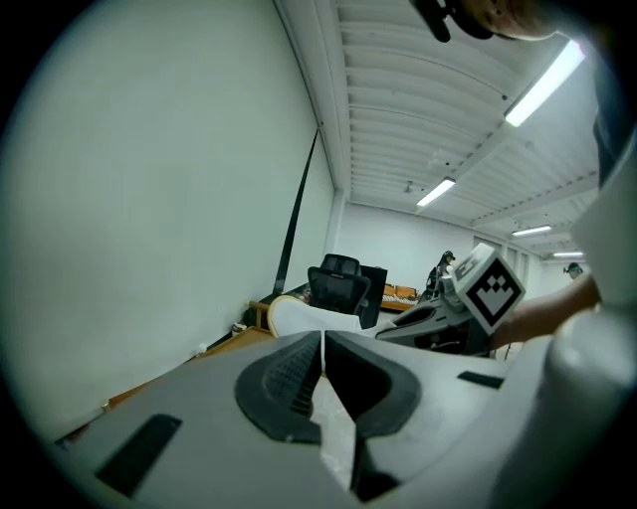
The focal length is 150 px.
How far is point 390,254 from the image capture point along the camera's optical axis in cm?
388.6

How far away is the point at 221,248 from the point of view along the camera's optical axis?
2.179ft

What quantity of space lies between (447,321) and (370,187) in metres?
3.849

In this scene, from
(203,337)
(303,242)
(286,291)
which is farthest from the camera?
(303,242)

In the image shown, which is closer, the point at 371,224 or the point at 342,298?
the point at 342,298

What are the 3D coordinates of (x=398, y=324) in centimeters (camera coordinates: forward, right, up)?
(20.9, 12.0, -11.1)

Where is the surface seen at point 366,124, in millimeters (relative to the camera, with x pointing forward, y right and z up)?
(1635, 615, 1795)

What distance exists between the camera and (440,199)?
292.3cm

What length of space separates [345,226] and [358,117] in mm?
2800

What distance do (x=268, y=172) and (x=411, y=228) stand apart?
410.0 centimetres

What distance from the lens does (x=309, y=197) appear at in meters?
1.716

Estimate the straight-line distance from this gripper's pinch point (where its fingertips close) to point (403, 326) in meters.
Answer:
0.130

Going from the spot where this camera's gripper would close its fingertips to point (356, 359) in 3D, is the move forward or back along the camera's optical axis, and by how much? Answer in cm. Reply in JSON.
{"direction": "back", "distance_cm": 4.2}

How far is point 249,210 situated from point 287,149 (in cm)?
63.4

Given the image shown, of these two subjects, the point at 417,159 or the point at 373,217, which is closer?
the point at 417,159

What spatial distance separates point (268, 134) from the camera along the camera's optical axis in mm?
768

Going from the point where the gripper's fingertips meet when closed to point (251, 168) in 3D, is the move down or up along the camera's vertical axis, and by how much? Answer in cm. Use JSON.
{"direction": "up", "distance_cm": 54.2}

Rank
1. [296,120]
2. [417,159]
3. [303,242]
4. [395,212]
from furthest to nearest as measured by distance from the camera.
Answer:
[395,212], [417,159], [303,242], [296,120]

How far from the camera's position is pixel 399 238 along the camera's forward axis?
3.866m

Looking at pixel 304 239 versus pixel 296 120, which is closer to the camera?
pixel 296 120

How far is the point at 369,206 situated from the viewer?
4079 mm

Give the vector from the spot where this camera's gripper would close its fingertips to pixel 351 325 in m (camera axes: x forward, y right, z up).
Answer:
(0.107, 0.038, -0.057)

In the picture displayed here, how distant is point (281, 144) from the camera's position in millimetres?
939

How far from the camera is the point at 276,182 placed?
1.021 metres

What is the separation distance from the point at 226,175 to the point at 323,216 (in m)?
2.154

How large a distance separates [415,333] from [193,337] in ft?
2.783

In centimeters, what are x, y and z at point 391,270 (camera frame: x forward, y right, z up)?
(385.8, 189.4, -44.5)
